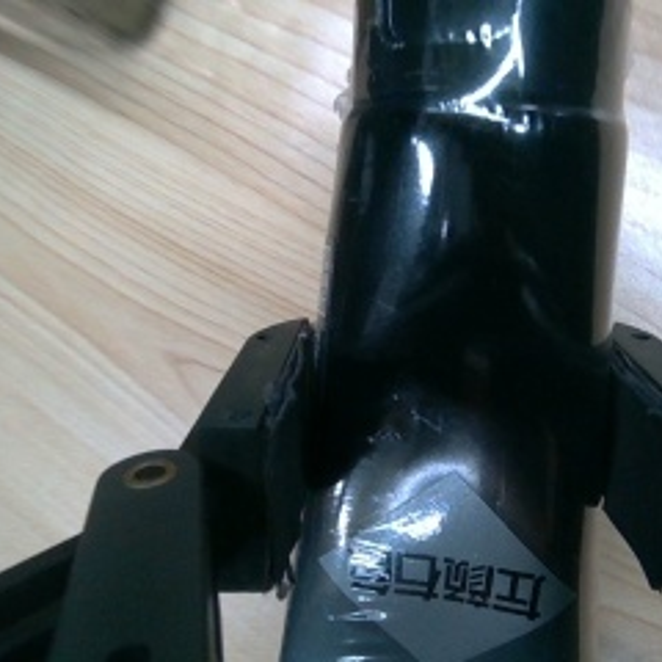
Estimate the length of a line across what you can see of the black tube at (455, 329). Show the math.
Real size ≈ 3.9 cm
Edges: (324, 315), (598, 345)
Apparent size = √((598 - 324)² + (345 - 315)²) = 276 px
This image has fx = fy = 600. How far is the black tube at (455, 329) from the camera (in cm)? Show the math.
Depth = focal length · real size / apparent size = 600 · 3.9 / 276 = 8.5 cm
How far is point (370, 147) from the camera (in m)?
0.08
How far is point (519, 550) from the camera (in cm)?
7.5
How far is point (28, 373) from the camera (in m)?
0.20
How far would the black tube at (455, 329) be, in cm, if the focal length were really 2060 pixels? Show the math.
Depth = focal length · real size / apparent size = 2060 · 3.9 / 276 = 29.1 cm
